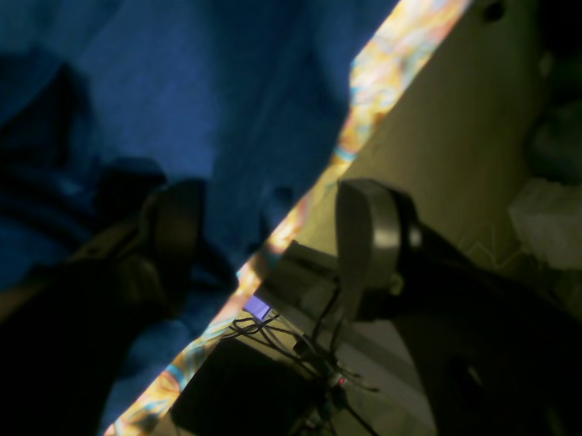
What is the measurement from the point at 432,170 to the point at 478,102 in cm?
37.0

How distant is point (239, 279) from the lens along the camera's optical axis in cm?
19.1

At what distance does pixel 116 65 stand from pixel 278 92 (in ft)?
0.248

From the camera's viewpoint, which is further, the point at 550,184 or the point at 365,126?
the point at 550,184

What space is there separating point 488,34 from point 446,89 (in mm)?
323

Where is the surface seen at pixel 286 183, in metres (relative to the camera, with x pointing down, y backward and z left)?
(-0.019, -0.185, 0.003)

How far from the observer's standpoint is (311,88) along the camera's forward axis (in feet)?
0.596

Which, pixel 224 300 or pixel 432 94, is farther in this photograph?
pixel 432 94

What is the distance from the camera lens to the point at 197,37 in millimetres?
142

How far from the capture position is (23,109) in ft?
0.387

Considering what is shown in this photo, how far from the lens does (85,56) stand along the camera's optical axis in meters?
0.128

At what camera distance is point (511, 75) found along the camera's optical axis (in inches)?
58.51

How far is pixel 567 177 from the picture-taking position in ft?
5.396

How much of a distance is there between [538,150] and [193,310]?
1969 millimetres

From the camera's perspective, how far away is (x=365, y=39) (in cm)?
20.0

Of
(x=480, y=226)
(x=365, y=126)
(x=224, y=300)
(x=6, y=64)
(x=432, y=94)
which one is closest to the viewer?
(x=6, y=64)

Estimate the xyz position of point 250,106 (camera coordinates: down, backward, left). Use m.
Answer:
(-0.055, -0.162, 0.020)

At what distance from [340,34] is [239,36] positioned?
63 mm

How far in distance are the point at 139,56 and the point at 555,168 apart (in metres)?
2.039

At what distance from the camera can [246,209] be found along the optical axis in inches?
6.83

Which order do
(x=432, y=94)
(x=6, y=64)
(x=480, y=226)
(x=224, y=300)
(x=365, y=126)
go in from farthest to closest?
(x=480, y=226), (x=432, y=94), (x=365, y=126), (x=224, y=300), (x=6, y=64)

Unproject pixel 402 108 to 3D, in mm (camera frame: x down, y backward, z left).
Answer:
(-396, -1206, -399)

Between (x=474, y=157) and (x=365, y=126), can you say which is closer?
(x=365, y=126)
